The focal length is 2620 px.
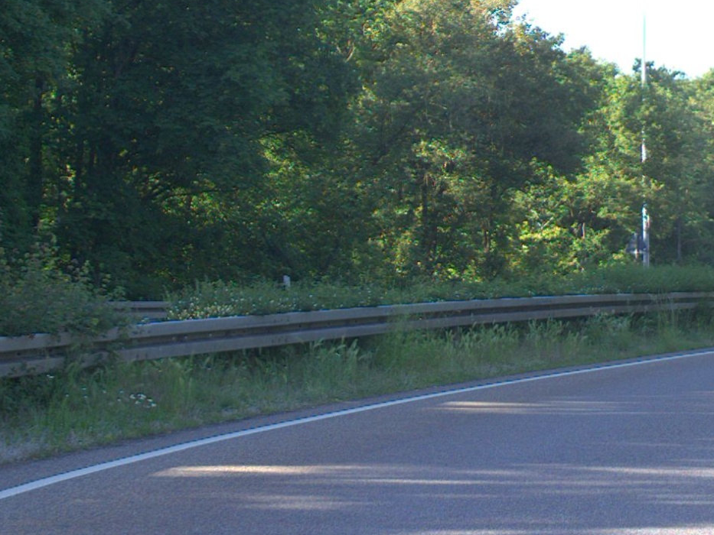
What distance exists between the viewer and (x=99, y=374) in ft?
64.4

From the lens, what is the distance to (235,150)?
48979mm

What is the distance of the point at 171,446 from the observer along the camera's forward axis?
60.2ft

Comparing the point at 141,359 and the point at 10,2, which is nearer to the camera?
the point at 141,359

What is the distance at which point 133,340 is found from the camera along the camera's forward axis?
68.4 ft

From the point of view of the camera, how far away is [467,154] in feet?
225

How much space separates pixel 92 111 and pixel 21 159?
5.61 metres

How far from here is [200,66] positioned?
50.2 m

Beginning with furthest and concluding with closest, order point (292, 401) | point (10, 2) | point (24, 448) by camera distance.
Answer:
point (10, 2)
point (292, 401)
point (24, 448)

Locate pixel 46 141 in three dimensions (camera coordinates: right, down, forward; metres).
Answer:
(-5.33, -2.15, 45.31)

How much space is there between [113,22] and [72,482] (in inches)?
1103

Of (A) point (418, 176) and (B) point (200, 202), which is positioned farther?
(A) point (418, 176)

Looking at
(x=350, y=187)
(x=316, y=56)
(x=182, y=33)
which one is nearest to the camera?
(x=182, y=33)

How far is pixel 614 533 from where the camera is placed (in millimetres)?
13935

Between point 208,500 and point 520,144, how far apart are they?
2229 inches

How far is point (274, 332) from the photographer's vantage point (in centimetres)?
2478

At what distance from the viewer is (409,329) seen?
28.6 m

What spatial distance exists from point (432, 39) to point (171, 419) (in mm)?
52003

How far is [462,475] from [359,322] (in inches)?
407

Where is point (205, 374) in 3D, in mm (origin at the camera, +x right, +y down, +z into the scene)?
(-1202, 841, 20891)

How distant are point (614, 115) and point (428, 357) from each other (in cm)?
4960

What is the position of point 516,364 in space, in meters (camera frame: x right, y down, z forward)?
(1.91, 1.16, 31.35)

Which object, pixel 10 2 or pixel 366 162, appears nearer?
pixel 10 2
